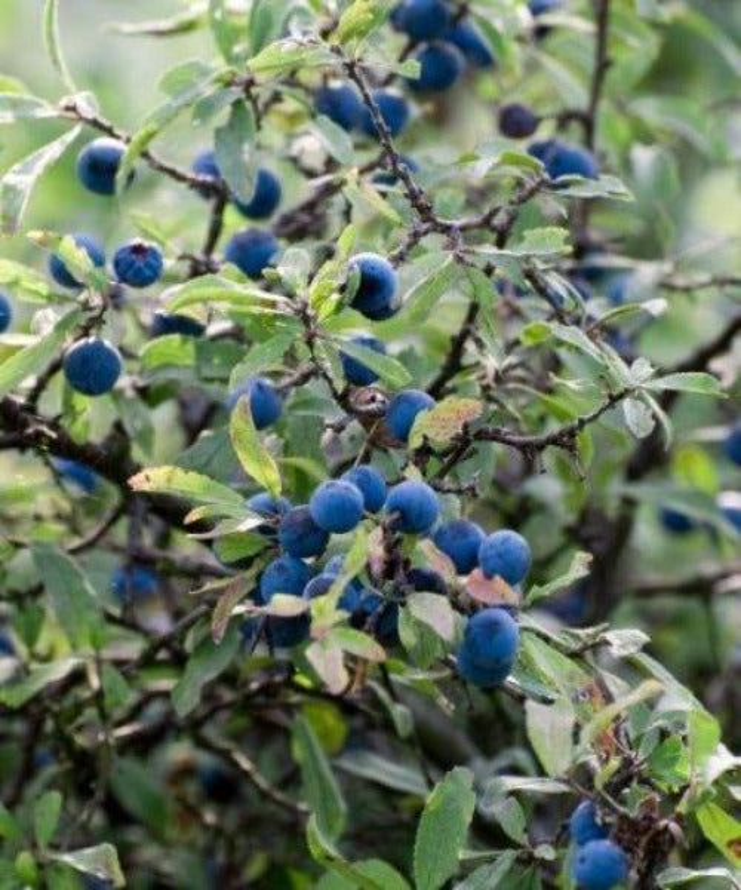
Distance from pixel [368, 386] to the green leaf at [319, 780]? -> 11.5 centimetres.
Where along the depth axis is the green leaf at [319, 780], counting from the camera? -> 63.1 centimetres.
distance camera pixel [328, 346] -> 53.6 centimetres.
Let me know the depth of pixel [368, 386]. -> 55.4 centimetres.
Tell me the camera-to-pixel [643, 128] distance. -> 75.7 centimetres.
